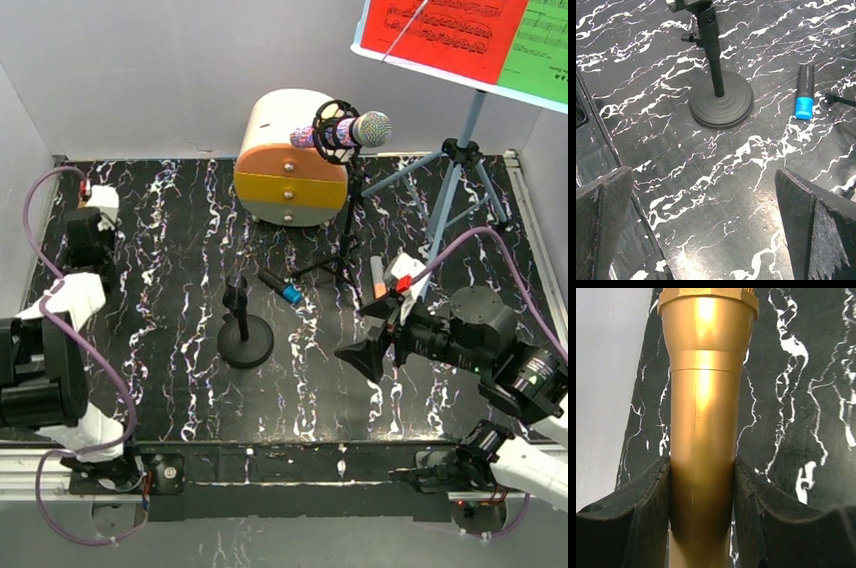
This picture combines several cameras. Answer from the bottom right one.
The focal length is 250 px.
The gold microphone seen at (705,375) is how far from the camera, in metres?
It's about 0.107 metres away.
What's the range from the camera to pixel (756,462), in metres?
The camera is 0.232 metres from pixel (756,462).
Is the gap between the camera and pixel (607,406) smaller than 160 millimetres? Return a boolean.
False
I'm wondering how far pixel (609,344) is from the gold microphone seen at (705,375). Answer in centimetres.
Around 22.9 centimetres.
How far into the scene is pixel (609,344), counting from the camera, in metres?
0.287 metres or so.
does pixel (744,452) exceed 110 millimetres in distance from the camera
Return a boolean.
True
